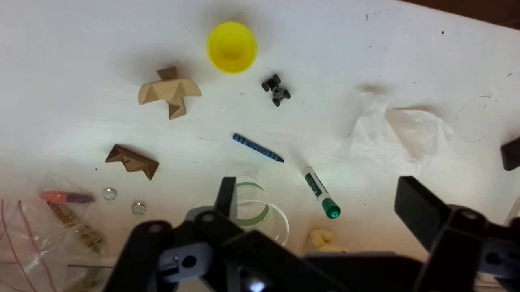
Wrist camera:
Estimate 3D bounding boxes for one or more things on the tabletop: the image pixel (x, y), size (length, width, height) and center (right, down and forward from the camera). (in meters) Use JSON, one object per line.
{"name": "brown geometric block", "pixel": [171, 89], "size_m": [0.059, 0.056, 0.044], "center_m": [-0.109, -0.068, 0.371]}
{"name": "green marker", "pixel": [332, 211], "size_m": [0.018, 0.017, 0.116], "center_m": [0.080, 0.058, 0.402]}
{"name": "yellow cup", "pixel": [231, 47], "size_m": [0.057, 0.057, 0.025], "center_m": [-0.035, -0.121, 0.371]}
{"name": "brown geometric block", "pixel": [132, 161], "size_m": [0.063, 0.024, 0.019], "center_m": [-0.173, 0.021, 0.409]}

